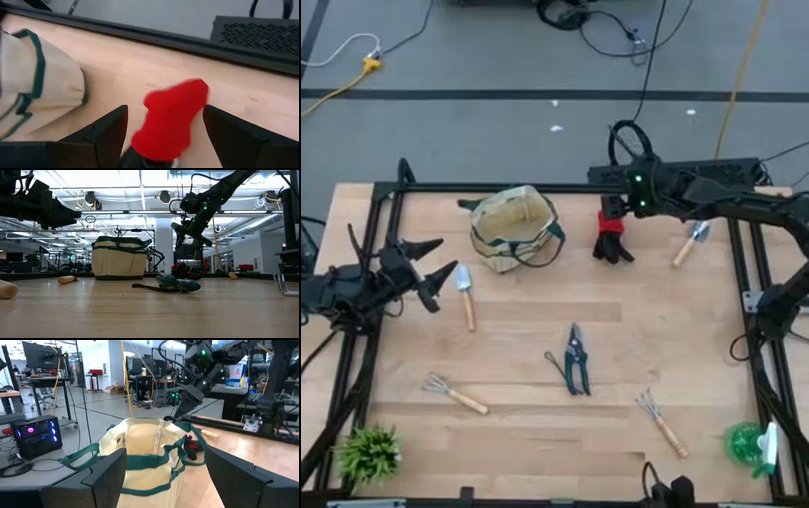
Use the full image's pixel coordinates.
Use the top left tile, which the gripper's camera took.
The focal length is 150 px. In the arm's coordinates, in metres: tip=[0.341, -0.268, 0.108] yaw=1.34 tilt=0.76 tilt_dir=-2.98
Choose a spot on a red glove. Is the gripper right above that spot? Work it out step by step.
Red glove: at (173, 116)
Spot straight below the gripper: (178, 119)
Error right in the image ≈ -0.006 m
Error up in the image ≈ 0.002 m
Image right, in the arm's axes = (cos(yaw), sin(yaw)) = (cos(1.34), sin(1.34)) = (0.229, 0.973)
Image up, in the arm's axes = (-sin(yaw), cos(yaw)) = (-0.973, 0.229)
Move = error right × image right + error up × image up = -0.006 × (0.229, 0.973) + 0.002 × (-0.973, 0.229) = (-0.003, -0.005) m
Goal = tip + move = (0.341, -0.268) + (-0.003, -0.005) = (0.338, -0.273) m
Distance to move = √((-0.003)² + (-0.005)²) = 0.006 m
Lined up (within 0.02 m)? 0.006 < 0.02, so yes
